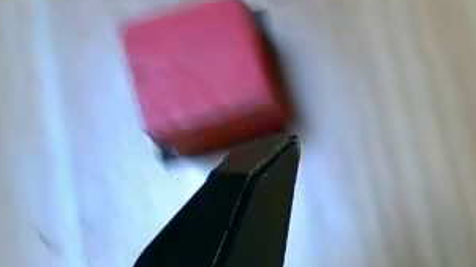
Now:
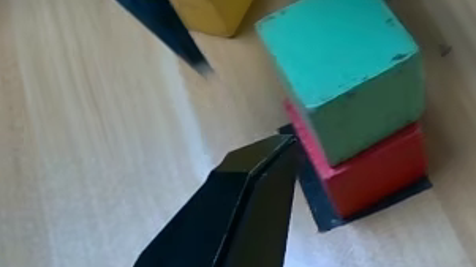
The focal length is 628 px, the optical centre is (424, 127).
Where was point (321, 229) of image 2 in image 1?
[162, 165]
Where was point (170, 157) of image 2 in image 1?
[10, 45]
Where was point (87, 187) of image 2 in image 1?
out of view
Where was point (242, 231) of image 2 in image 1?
on the gripper
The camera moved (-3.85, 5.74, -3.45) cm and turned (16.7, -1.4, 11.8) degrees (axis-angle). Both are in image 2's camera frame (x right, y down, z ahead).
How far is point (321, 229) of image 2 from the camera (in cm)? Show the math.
Same point in image 1: (162, 165)
Lens distortion: small
Without the rotation = (162, 165) rotated by (-16.7, 1.4, -11.8) degrees = (195, 412)
Shift in y = 412 - 229 = 183 px
Pixels from centre = 412 - 127 = 285 px
Depth = (focal length * move down - pixels from centre * move ahead) / shift = (628 * 5.74 - 285 * (-3.45)) / 183 = (3604.72 - (-983.25)) / 183 = 4587.97 / 183 = 25.1 cm
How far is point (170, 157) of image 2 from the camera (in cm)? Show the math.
Same point in image 1: (10, 45)
Lens distortion: too large to triangulate
Depth by eye ~ 26.9 cm
